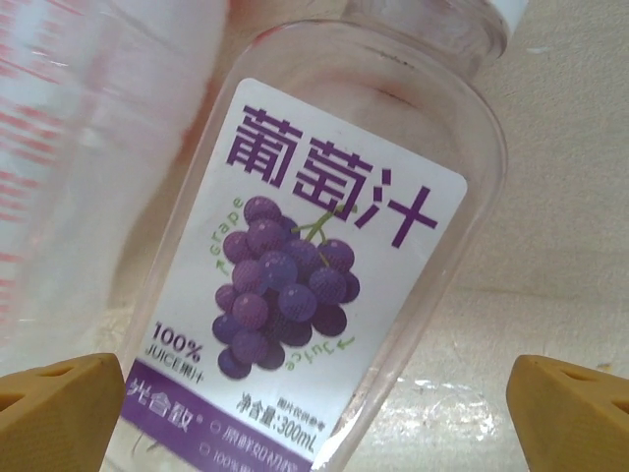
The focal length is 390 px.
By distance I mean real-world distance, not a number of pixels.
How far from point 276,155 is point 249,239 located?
0.019 meters

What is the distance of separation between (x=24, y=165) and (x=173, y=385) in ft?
0.372

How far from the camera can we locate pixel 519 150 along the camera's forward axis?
109 mm

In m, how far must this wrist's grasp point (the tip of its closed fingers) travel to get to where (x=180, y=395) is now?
0.034

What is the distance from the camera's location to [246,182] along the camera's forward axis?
0.272 feet

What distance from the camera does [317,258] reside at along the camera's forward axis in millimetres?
81

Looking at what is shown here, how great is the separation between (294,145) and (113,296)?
0.353 feet

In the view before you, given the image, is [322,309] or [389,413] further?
[389,413]

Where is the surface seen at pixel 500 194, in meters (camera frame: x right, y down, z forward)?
(0.055, -0.011, 0.112)

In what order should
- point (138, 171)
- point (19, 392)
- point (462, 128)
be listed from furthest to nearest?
point (138, 171) > point (462, 128) > point (19, 392)

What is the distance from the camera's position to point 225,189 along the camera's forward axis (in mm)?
84

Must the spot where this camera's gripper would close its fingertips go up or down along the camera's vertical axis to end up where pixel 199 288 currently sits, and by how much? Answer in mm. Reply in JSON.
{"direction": "up", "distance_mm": 21}

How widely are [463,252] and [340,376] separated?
5.7 centimetres

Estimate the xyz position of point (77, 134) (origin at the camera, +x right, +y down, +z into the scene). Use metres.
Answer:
(-0.086, -0.036, 0.141)

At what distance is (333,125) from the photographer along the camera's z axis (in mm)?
77

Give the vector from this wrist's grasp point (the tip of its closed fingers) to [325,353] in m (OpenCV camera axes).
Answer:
(0.002, -0.008, -0.009)

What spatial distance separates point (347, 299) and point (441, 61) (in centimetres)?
7.5

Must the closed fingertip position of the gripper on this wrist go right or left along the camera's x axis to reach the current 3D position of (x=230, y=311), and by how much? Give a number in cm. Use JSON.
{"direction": "left", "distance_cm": 1.9}

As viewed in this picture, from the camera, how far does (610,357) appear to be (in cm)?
11.1

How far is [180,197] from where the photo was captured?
0.438 ft

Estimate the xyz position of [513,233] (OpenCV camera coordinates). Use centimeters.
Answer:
(5.9, 0.0, 11.3)

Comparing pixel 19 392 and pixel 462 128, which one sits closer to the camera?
pixel 19 392

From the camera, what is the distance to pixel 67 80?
139mm

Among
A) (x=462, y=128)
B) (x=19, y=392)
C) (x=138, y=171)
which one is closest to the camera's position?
(x=19, y=392)

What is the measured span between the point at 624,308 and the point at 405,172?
8.5cm

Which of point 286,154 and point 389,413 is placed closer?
point 286,154

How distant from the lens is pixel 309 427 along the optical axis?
0.088m
